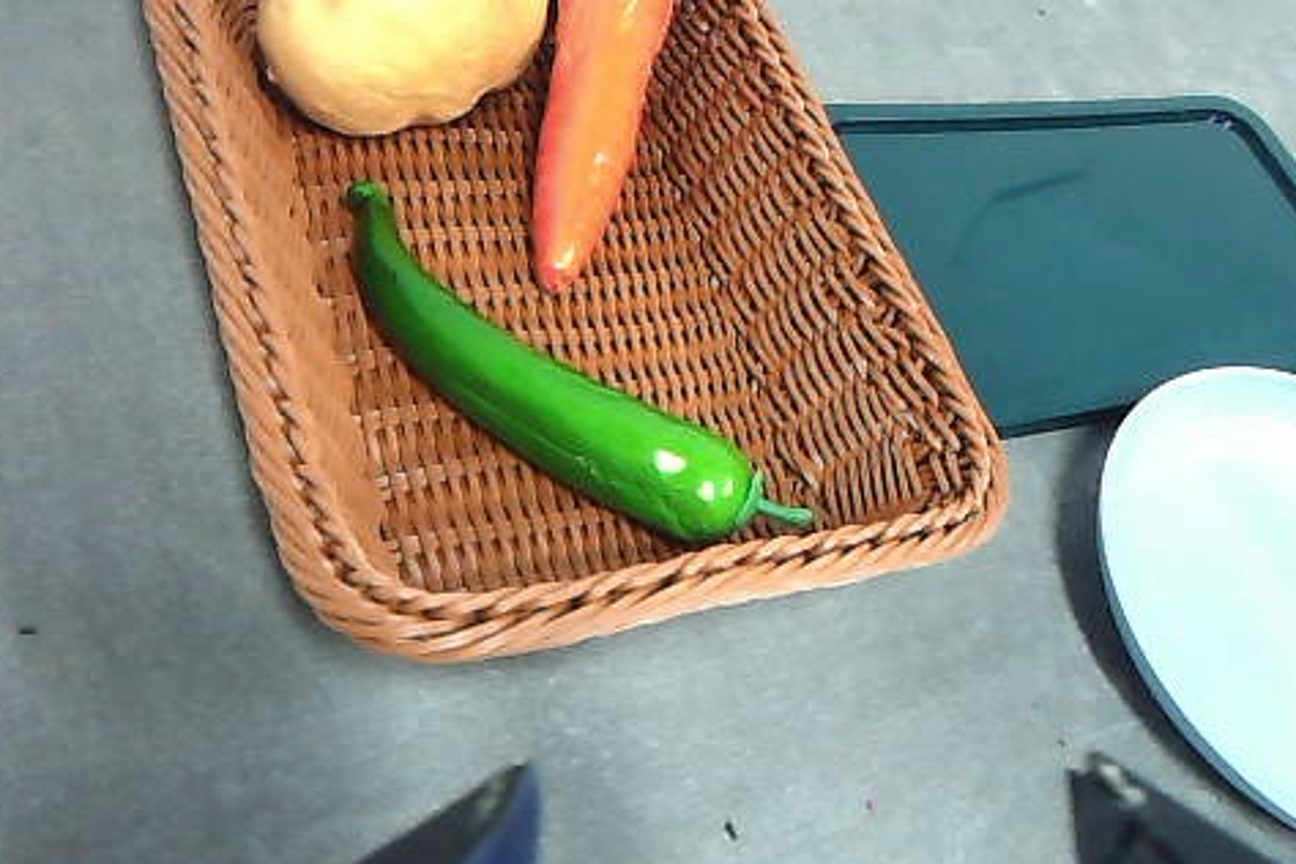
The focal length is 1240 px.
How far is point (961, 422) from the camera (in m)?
0.357
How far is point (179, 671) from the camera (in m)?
0.304
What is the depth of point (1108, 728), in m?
0.388
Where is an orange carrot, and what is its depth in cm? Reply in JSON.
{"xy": [594, 75], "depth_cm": 40.5}
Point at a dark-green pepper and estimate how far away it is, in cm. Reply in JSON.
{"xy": [548, 406], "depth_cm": 34.1}
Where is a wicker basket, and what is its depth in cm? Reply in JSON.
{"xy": [857, 332], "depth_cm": 38.4}
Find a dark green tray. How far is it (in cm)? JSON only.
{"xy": [1089, 250], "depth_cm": 50.7}
